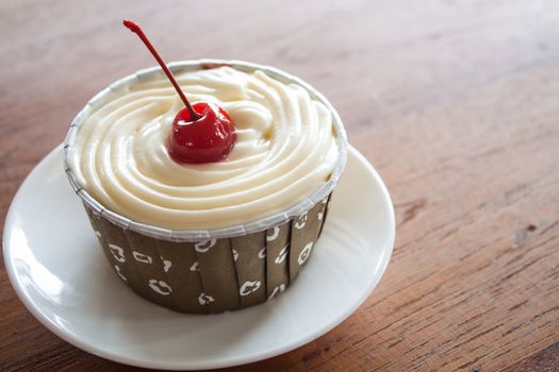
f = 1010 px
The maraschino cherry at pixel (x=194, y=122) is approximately 1.7 cm in width.
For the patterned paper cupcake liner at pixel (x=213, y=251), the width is 6.5 cm.
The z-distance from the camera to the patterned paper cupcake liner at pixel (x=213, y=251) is 25.2 cm.
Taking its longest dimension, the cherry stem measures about 3.0 cm.
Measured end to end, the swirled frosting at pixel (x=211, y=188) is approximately 7.0 cm.
